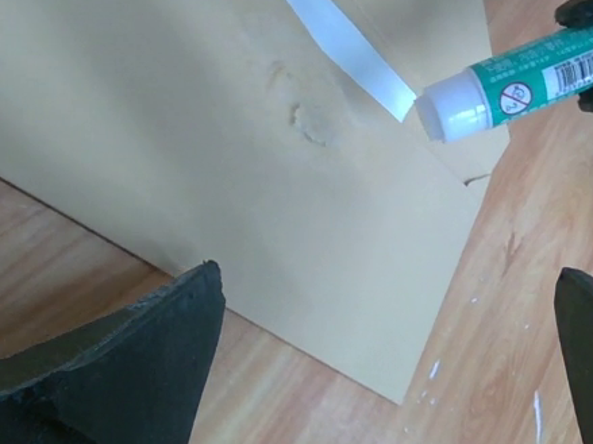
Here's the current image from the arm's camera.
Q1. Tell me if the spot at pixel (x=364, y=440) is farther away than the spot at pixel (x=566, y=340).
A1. yep

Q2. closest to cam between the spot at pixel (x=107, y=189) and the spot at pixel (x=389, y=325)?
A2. The spot at pixel (x=107, y=189) is closest.

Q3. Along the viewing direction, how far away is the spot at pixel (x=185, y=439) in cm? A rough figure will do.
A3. Roughly 13 centimetres.

